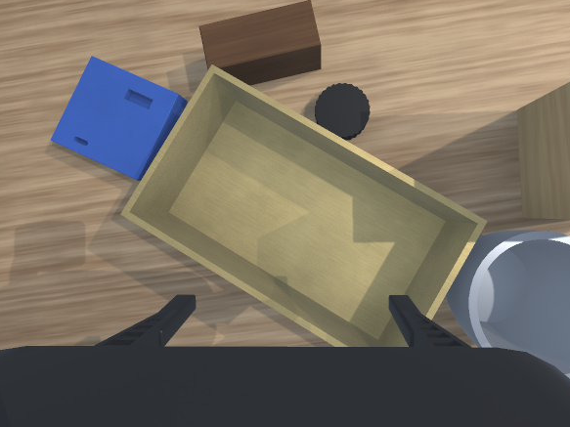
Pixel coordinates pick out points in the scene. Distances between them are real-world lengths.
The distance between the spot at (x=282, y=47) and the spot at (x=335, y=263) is 15.9 cm.
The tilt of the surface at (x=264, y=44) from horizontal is 0°.
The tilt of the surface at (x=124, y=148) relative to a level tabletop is 0°.
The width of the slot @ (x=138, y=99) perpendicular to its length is 0.8 cm.
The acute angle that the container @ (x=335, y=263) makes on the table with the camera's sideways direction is 31°.
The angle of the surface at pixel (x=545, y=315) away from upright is 13°.
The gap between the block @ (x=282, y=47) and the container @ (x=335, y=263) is 0.5 cm.
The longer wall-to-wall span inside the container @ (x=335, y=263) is 18.7 cm.
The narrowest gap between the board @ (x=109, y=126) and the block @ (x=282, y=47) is 3.1 cm.
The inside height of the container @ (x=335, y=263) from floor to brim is 5.1 cm.
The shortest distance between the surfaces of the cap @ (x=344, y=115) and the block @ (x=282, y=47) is 2.0 cm.
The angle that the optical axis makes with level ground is 83°.
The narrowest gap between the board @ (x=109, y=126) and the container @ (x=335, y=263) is 2.3 cm.
